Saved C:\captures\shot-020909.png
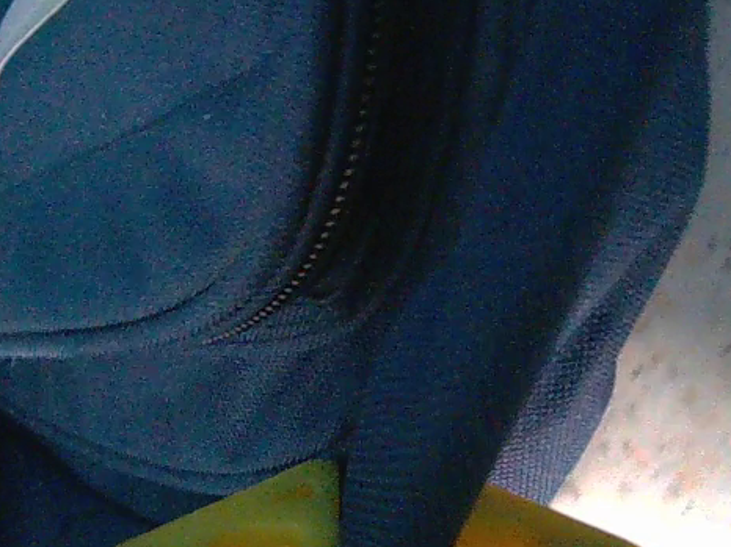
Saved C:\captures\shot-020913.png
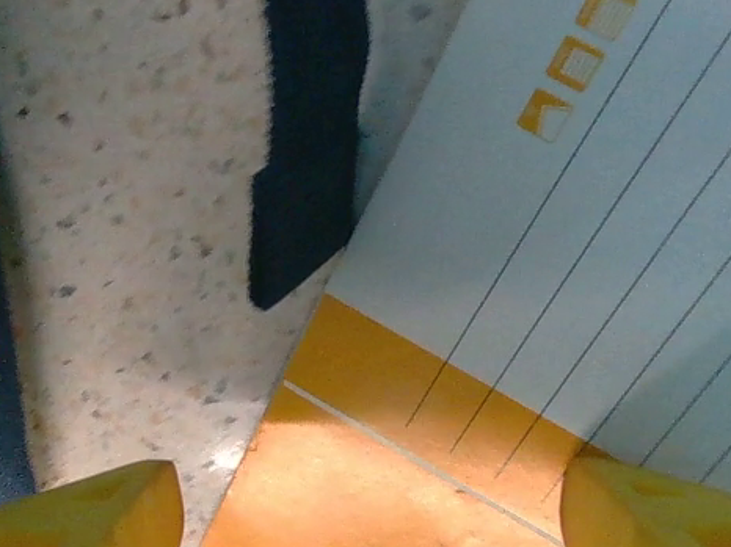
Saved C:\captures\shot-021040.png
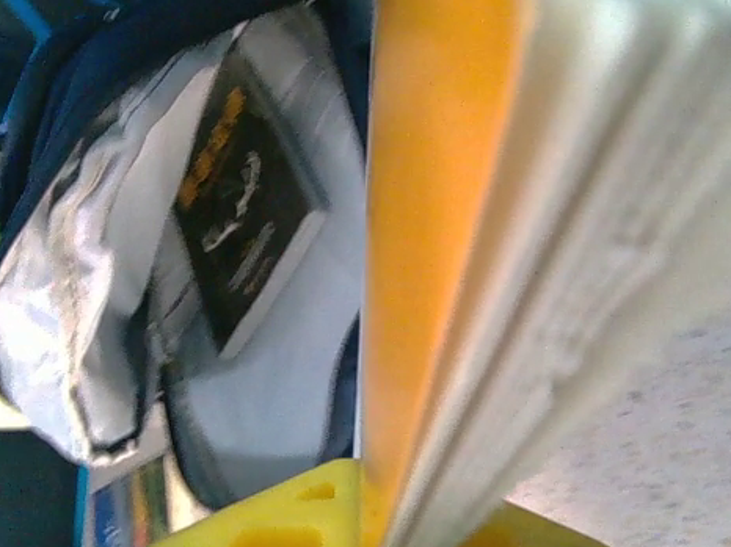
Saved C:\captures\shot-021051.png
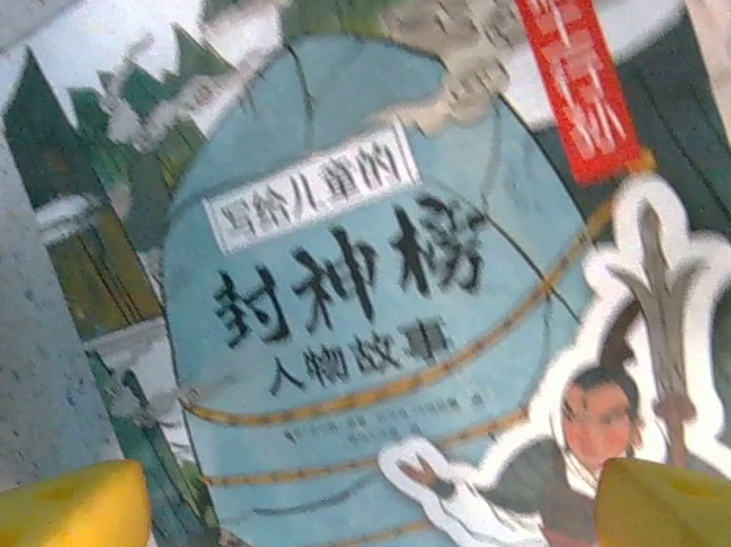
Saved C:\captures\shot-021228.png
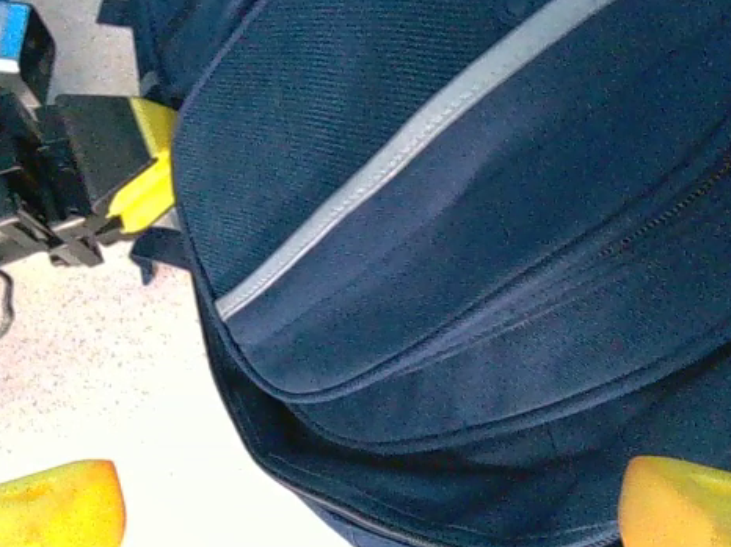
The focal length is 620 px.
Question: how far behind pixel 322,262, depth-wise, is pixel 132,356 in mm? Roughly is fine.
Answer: 215 mm farther.

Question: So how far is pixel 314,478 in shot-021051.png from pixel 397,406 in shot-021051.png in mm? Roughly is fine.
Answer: approx 34 mm

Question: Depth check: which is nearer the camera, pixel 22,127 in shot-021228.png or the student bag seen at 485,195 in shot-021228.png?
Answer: Should be the student bag seen at 485,195 in shot-021228.png.

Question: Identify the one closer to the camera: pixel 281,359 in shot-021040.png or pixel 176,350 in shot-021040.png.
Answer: Going with pixel 281,359 in shot-021040.png.

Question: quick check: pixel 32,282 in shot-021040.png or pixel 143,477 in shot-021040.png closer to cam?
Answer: Pixel 32,282 in shot-021040.png is nearer.

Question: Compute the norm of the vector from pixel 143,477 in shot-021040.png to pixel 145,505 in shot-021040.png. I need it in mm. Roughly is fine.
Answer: roughly 28 mm

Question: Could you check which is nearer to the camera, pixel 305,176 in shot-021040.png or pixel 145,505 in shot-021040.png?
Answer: That would be pixel 305,176 in shot-021040.png.

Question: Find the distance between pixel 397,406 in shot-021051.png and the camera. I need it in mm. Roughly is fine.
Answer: Approximately 150 mm.

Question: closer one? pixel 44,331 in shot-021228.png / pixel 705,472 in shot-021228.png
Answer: Pixel 705,472 in shot-021228.png is closer to the camera.

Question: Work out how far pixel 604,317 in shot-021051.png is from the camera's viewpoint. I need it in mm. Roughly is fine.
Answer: Its depth is about 125 mm.

